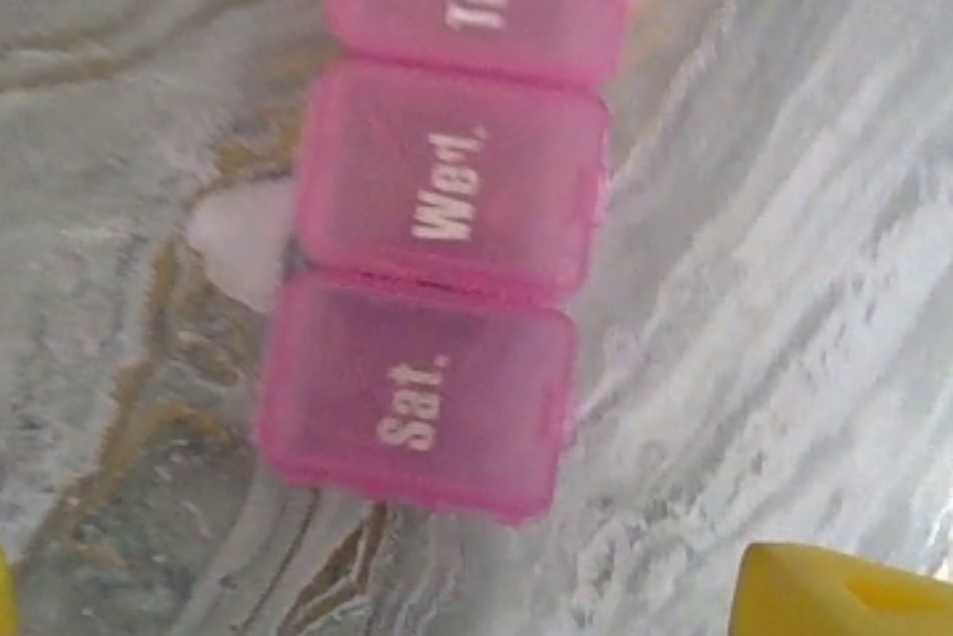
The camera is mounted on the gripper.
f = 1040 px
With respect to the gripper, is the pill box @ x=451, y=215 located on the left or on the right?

The pill box @ x=451, y=215? right.

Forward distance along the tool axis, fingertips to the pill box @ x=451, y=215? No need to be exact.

The pill box @ x=451, y=215 is 5 cm ahead.

